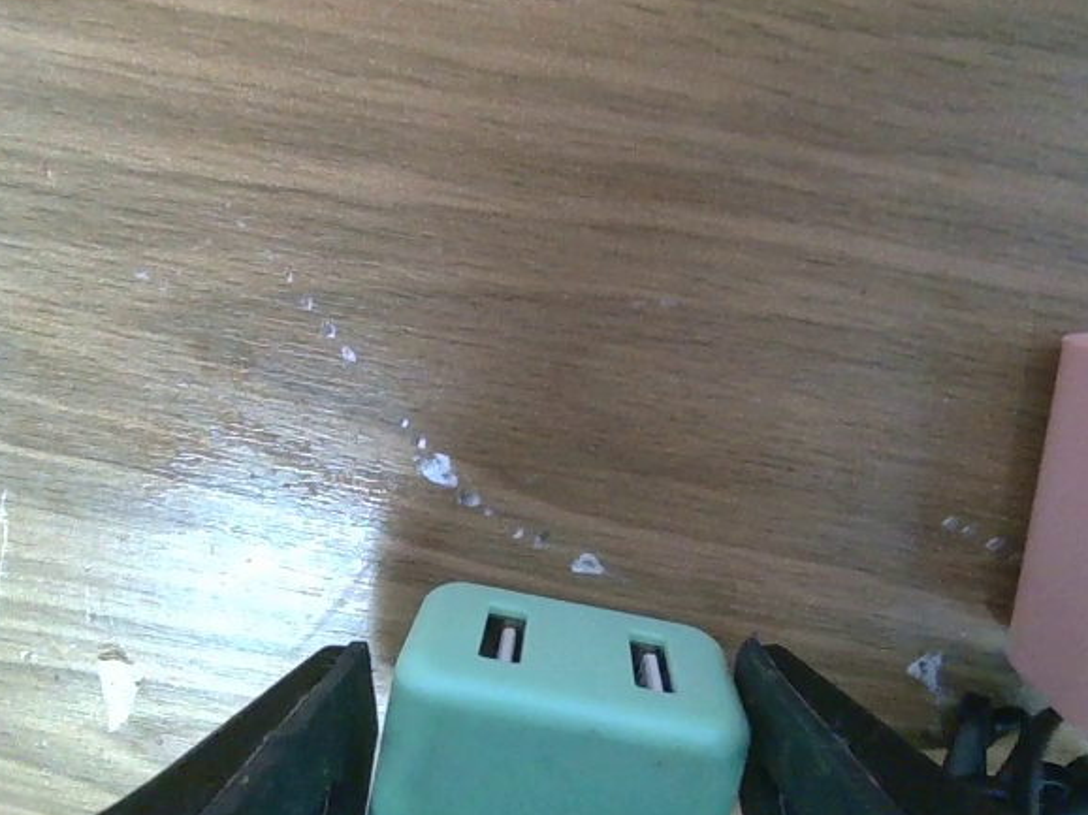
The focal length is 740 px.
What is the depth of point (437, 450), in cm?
9.6
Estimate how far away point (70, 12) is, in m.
0.084
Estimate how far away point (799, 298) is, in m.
0.089
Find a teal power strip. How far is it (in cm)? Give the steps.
Position in the image: (563, 740)
Opposite edges: (386, 726), (737, 791)
Size in pixels = √((737 − 386)² + (791 − 726)²) = 357 px
True size ≈ 3.8 cm
Distance from the camera = focal length × true size / size in pixels = 740 × 3.8 / 357 = 7.9 cm
